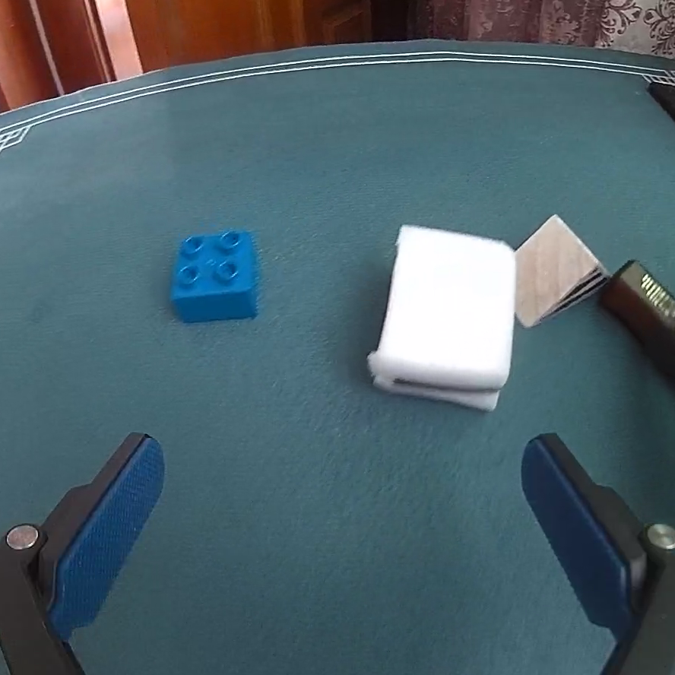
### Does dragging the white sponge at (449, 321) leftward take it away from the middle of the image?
no

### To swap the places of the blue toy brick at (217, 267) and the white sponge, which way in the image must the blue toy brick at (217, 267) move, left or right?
right

